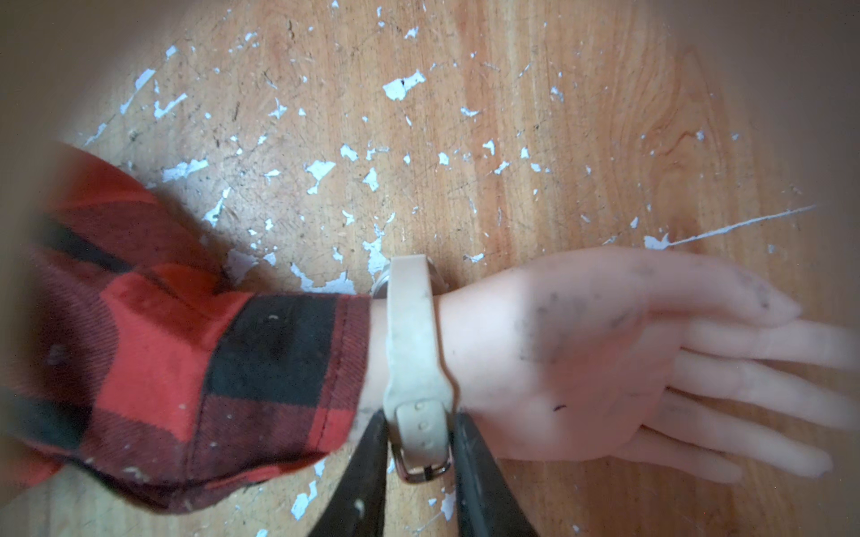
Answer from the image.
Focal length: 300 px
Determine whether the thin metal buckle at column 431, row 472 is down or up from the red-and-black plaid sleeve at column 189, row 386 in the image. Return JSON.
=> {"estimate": "down"}
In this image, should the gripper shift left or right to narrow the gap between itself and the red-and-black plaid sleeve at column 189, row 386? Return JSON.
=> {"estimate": "left"}
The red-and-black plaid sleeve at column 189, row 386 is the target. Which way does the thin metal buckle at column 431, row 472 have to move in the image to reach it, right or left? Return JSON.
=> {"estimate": "left"}
